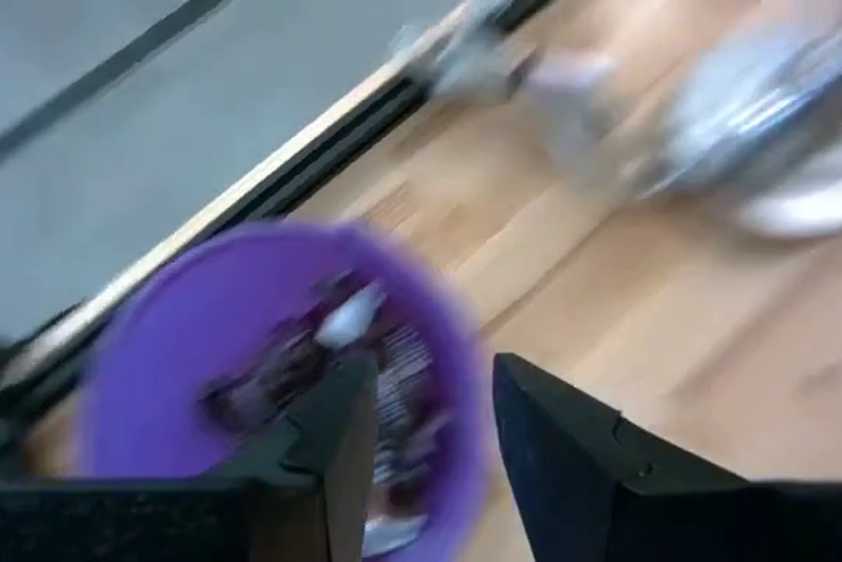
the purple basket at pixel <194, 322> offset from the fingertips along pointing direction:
10 cm
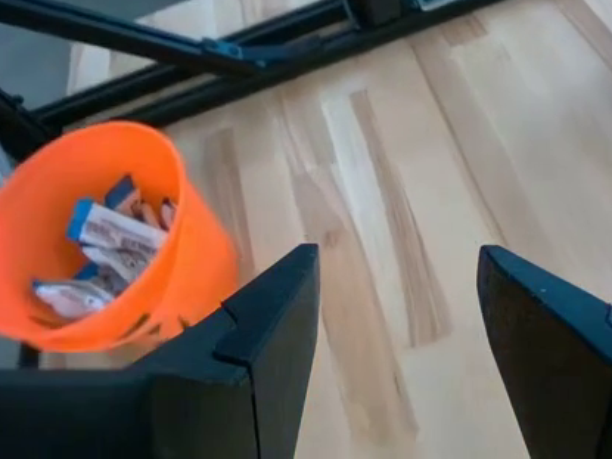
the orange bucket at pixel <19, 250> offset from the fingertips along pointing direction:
19 cm
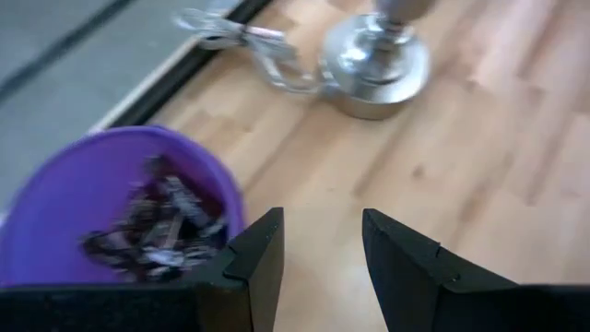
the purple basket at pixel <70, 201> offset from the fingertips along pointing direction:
10 cm
